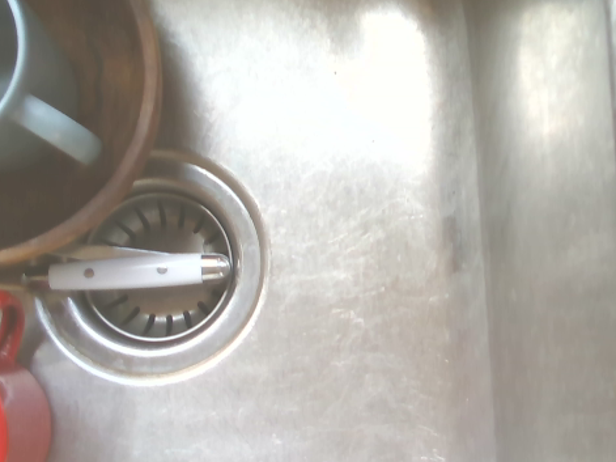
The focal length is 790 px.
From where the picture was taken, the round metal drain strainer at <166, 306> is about 16.5in away.
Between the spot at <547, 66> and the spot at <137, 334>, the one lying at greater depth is the spot at <137, 334>.
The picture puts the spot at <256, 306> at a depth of 16.0in.
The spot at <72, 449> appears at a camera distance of 15.8in.
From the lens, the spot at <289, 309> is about 15.9in away.
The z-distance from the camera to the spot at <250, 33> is 16.3in.
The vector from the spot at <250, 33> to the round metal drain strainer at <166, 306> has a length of 5.8in.
